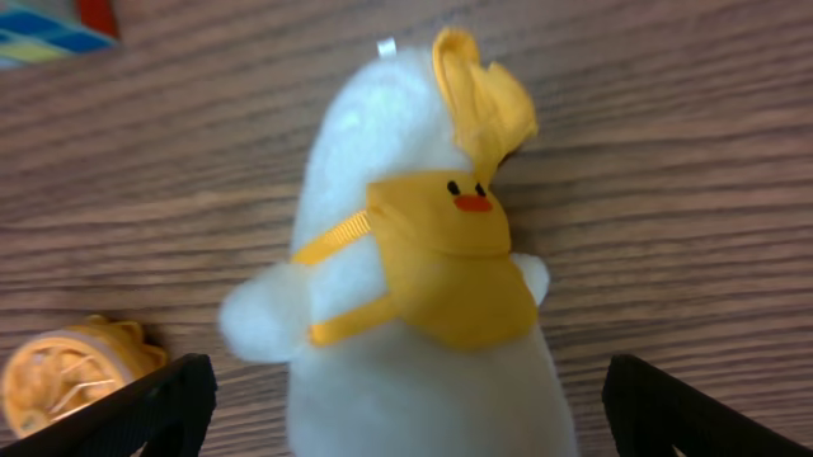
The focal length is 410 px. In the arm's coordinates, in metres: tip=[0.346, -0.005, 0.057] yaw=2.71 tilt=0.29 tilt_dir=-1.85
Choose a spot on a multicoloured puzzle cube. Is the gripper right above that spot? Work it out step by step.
Multicoloured puzzle cube: pixel (52, 29)
Where the gripper would land: (402, 378)
Offset right in the picture ≈ -0.116 m
Offset up in the picture ≈ 0.092 m
Picture right, in the arm's axes = (cos(yaw), sin(yaw)) = (cos(2.71), sin(2.71)) = (-0.908, 0.418)
Picture up, in the arm's axes = (-sin(yaw), cos(yaw)) = (-0.418, -0.908)
Move = offset right * picture right + offset up * picture up = -0.116 * (-0.908, 0.418) + 0.092 * (-0.418, -0.908) = (0.067, -0.132) m
Goal = tip + move = (0.346, -0.005) + (0.067, -0.132) = (0.413, -0.137) m
Length of the move = sqrt(0.067^2 + (-0.132)^2) = 0.148 m
Lined up (within 0.02 m)? 0.148 >= 0.02, so no
